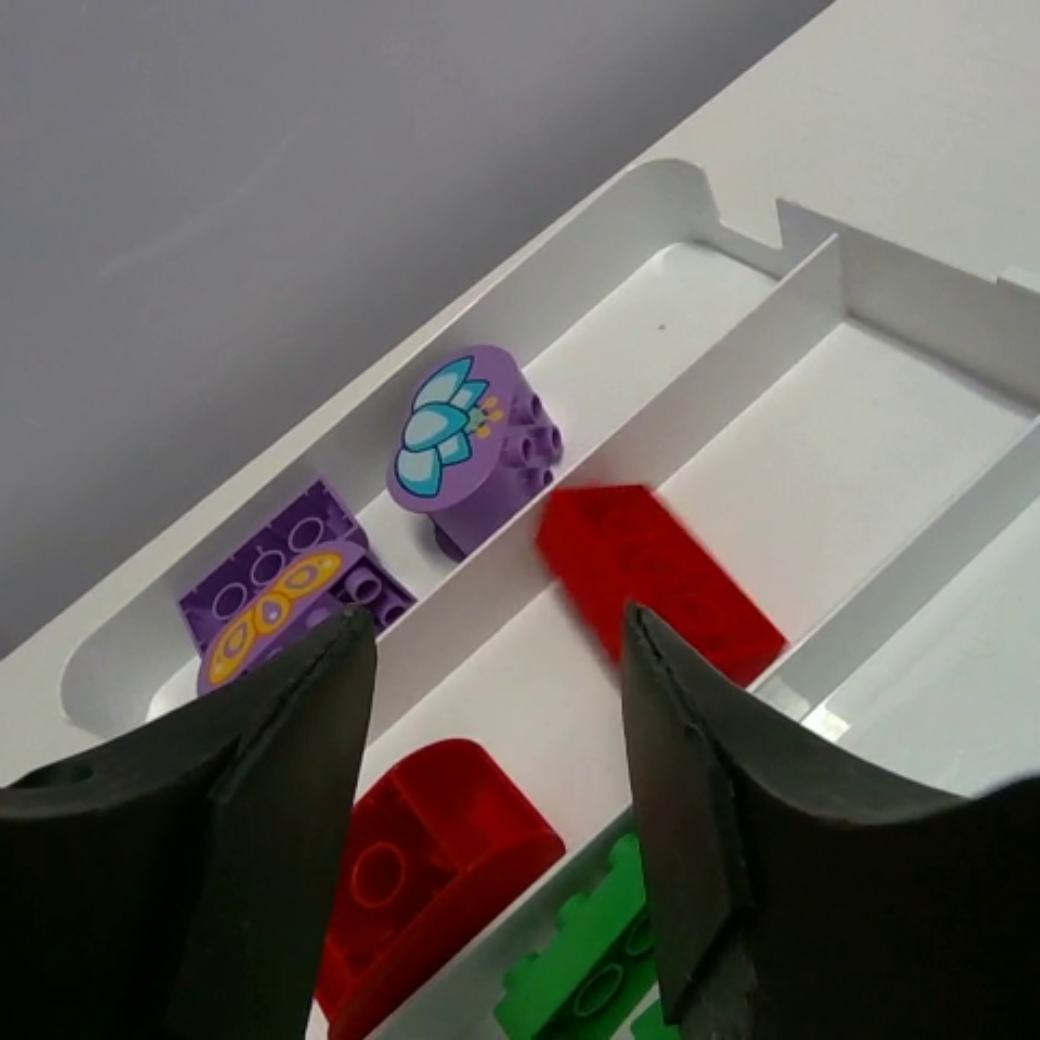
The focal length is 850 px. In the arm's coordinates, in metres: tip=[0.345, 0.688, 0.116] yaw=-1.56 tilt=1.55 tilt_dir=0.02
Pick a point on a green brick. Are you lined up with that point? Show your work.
Green brick: pixel (570, 991)
Going straight down, the gripper lands at: (630, 785)
Offset right in the picture ≈ -0.008 m
Offset up in the picture ≈ -0.049 m
Picture right, in the arm's axes = (cos(yaw), sin(yaw)) = (cos(-1.56), sin(-1.56)) = (0.011, -1.000)
Picture up, in the arm's axes = (-sin(yaw), cos(yaw)) = (1.000, 0.011)
Move = offset right · picture right + offset up · picture up = -0.008 · (0.011, -1.000) + (-0.049) · (1.000, 0.011) = (-0.049, 0.007) m
New position = tip + move = (0.345, 0.688) + (-0.049, 0.007) = (0.296, 0.695) m
Length of the move = √((-0.049)² + 0.007²) = 0.049 m
Lined up (within 0.02 m)? 0.049 ≥ 0.02, so no
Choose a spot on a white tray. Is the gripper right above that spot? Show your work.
White tray: pixel (874, 427)
Going straight down, the gripper lands at: (630, 785)
Offset right in the picture ≈ 0.078 m
Offset up in the picture ≈ 0.089 m
Picture right, in the arm's axes = (cos(yaw), sin(yaw)) = (cos(-1.56), sin(-1.56)) = (0.011, -1.000)
Picture up, in the arm's axes = (-sin(yaw), cos(yaw)) = (1.000, 0.011)
Move = offset right · picture right + offset up · picture up = 0.078 · (0.011, -1.000) + 0.089 · (1.000, 0.011) = (0.090, -0.077) m
New position = tip + move = (0.345, 0.688) + (0.090, -0.077) = (0.435, 0.611) m
Length of the move = √(0.090² + (-0.077)²) = 0.118 m
Lined up (within 0.02 m)? 0.118 ≥ 0.02, so no
